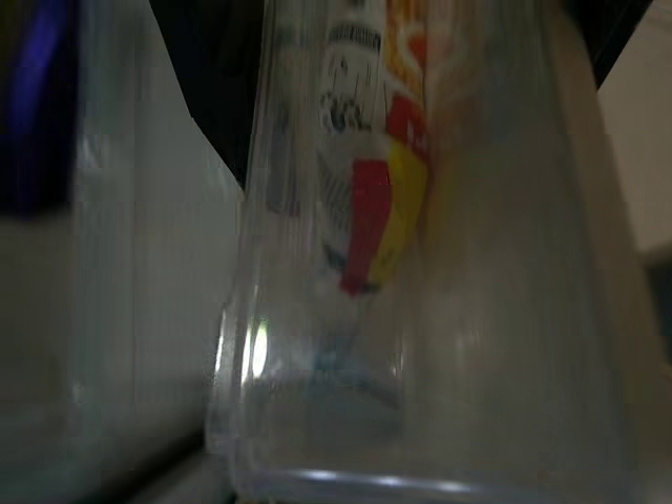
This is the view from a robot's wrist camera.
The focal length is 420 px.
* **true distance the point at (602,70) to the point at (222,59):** 6 centimetres
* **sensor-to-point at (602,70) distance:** 7 centimetres
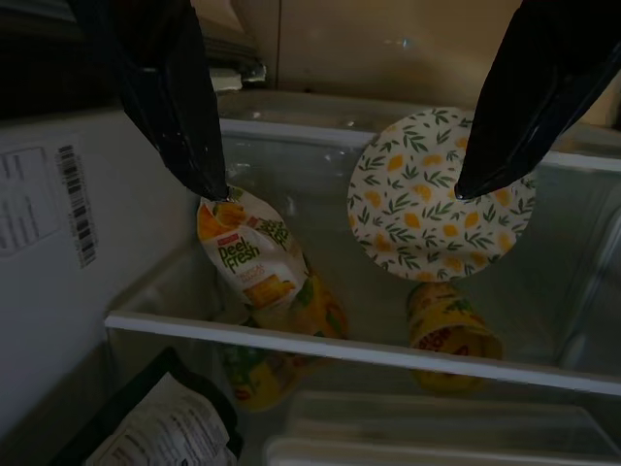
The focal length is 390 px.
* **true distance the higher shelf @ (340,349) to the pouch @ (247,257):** 10 centimetres
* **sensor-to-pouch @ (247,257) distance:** 25 centimetres
